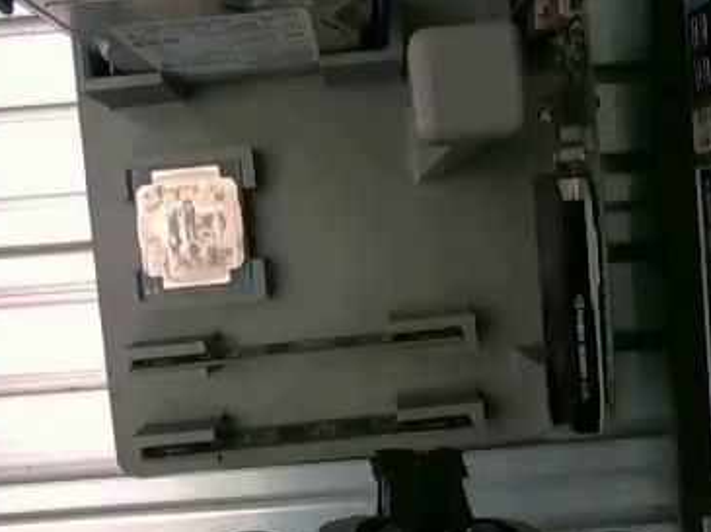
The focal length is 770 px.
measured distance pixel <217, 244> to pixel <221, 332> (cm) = 4.1
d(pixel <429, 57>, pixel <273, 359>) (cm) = 17.9
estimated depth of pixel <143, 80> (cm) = 29.4
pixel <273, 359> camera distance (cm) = 33.7
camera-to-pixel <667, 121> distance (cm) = 32.5
